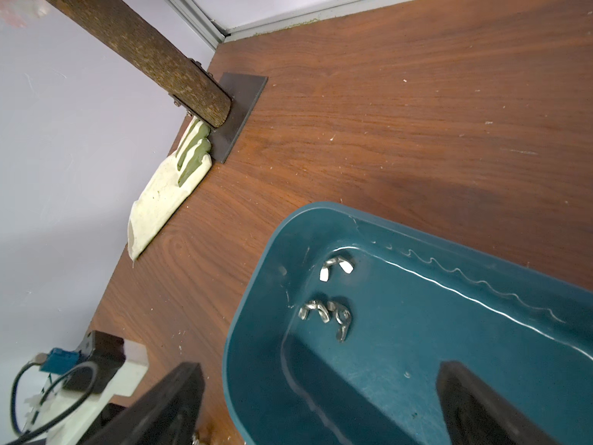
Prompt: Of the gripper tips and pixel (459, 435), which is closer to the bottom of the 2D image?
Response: pixel (459, 435)

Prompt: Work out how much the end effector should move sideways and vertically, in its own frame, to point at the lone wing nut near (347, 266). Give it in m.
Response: 0.034 metres right, then 0.044 metres down

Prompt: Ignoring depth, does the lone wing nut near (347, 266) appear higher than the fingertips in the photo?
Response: yes

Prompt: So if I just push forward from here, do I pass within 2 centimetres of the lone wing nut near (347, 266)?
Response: no

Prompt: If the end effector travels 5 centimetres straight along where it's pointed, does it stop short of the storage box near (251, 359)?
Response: yes

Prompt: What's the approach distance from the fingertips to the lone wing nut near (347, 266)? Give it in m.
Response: 0.135 metres

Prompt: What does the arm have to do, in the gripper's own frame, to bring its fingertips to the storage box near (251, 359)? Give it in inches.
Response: 2.0 inches left, then 4.1 inches down, then 3.5 inches forward

